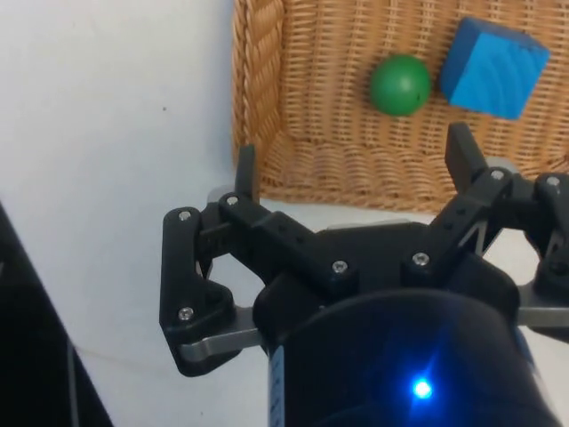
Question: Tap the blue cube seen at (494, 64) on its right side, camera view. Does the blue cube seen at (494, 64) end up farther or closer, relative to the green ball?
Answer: Closer

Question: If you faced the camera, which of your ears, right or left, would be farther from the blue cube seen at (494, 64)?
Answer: Right

